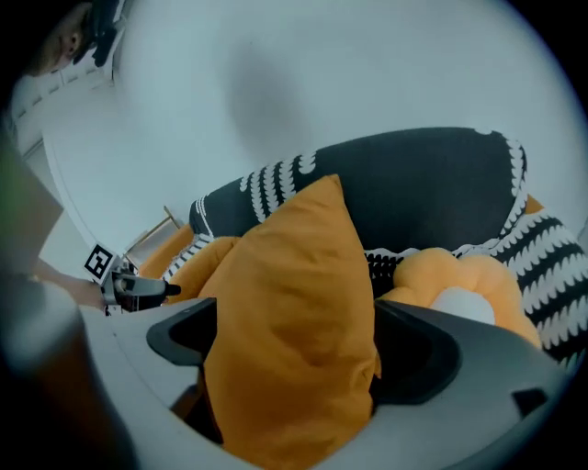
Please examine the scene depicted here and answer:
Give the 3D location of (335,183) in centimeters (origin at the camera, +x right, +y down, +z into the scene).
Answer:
(9.4, -10.7, 26.5)

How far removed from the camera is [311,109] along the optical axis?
0.873ft

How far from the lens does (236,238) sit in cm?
50.3

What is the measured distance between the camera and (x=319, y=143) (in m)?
0.313

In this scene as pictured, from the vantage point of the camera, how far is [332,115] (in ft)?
0.839

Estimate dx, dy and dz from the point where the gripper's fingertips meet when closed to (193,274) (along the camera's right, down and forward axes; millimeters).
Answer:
(-315, 80, 291)

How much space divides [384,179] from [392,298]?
215mm

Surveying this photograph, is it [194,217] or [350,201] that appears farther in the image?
[194,217]

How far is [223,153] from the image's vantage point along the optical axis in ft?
1.613

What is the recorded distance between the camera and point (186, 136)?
0.517 m

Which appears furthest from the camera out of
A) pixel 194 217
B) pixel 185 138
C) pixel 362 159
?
pixel 194 217

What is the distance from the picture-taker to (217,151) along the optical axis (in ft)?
1.632

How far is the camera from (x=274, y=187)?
37.4 cm

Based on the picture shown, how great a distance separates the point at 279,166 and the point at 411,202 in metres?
0.320

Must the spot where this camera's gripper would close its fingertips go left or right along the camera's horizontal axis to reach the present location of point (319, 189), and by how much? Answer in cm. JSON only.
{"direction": "right", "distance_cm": 6.2}

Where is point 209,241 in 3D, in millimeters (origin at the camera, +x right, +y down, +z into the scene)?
(-465, 39, 738)

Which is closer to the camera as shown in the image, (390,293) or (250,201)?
(390,293)

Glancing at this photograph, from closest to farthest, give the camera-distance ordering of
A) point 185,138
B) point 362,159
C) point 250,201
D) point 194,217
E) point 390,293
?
point 390,293 → point 362,159 → point 250,201 → point 185,138 → point 194,217

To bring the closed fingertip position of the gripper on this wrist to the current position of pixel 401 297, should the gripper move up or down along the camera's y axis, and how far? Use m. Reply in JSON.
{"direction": "down", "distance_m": 0.048}

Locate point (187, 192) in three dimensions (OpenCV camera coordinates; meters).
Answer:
(-0.730, -0.307, 0.834)

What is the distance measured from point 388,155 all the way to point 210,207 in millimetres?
748

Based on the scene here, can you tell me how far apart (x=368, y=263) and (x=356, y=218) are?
0.119 m

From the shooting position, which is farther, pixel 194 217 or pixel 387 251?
pixel 194 217

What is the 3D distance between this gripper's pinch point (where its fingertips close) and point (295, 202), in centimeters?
18.1

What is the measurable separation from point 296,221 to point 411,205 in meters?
0.225

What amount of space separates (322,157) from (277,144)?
16.7cm

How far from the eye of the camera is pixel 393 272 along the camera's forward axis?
26.6 centimetres
